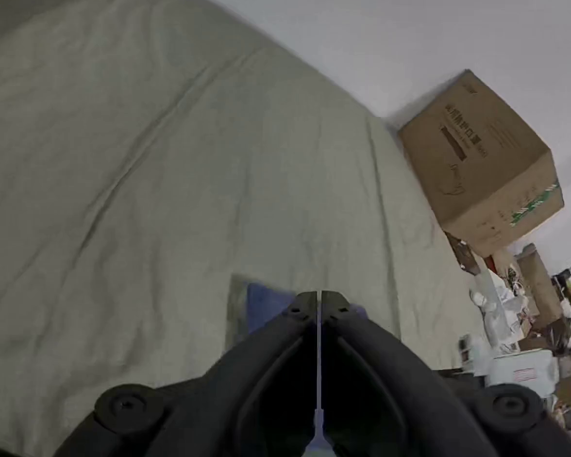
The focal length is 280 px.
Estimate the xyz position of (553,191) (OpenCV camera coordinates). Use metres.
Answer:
(1.075, -0.098, 0.750)

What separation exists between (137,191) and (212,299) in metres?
0.149

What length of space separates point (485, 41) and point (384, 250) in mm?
1129

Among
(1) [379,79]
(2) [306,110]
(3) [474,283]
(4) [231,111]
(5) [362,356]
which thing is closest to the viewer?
(5) [362,356]

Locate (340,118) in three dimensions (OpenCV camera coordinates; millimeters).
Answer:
(173, -349, 819)

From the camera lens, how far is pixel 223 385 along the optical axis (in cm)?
6.6

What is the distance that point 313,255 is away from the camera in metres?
0.422

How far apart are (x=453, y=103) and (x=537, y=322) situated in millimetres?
1482

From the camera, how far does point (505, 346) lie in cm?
73.7

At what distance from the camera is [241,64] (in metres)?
0.609

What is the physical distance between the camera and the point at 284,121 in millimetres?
585

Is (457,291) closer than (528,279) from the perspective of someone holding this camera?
Yes

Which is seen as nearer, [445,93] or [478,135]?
[478,135]

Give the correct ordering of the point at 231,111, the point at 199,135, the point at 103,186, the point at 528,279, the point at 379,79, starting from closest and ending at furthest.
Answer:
1. the point at 103,186
2. the point at 199,135
3. the point at 231,111
4. the point at 379,79
5. the point at 528,279

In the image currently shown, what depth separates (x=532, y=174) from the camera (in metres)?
0.682

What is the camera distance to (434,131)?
41.87 inches

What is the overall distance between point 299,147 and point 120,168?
0.371m

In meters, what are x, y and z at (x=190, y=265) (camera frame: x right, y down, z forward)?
(-0.105, 0.043, 0.296)

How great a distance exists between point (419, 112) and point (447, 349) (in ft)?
3.635

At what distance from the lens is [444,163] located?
0.980 metres

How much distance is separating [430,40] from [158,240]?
1223 millimetres

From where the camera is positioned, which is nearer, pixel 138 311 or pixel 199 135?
pixel 138 311

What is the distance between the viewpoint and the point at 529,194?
2.520 ft
